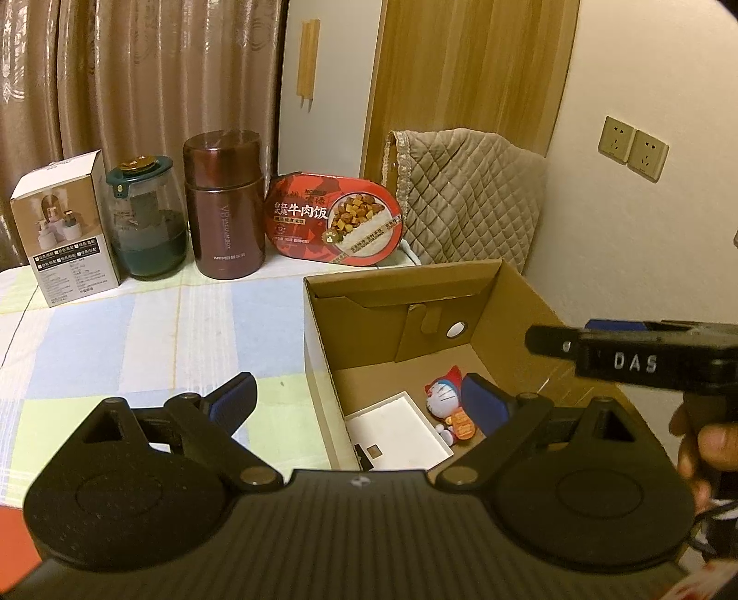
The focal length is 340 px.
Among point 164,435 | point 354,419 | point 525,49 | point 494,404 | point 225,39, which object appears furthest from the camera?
point 225,39

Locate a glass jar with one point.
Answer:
(147,221)

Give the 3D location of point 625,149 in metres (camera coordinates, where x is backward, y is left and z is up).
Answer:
(-0.528, -0.571, 0.310)

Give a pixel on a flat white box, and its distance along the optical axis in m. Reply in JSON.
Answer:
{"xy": [398, 433], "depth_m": 0.314}

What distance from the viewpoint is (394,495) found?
0.055 m

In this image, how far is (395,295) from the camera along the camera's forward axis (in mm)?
319

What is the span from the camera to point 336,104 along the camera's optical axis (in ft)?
2.127

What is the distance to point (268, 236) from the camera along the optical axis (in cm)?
51.4

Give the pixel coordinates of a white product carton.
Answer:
[64,231]

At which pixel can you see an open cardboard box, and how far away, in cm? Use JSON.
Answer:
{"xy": [318, 351], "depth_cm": 23.8}

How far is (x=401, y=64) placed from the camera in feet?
1.588

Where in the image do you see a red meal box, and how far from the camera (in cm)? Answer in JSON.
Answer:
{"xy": [336, 221], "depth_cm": 49.7}

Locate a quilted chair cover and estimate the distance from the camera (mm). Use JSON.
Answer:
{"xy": [466, 194], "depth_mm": 616}

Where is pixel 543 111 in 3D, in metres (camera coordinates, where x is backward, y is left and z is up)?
(-0.646, -0.432, 0.428)

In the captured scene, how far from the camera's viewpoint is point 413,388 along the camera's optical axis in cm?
36.2

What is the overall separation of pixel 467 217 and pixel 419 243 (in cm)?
12.1

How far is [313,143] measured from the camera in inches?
32.50

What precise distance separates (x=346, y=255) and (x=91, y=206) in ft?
1.241

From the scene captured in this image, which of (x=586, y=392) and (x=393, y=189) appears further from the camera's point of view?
(x=393, y=189)

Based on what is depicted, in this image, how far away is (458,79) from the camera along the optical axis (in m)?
0.532

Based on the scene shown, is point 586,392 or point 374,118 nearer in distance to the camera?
point 586,392

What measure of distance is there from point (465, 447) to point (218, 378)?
0.265 meters

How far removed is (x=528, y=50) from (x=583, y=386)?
2.224ft
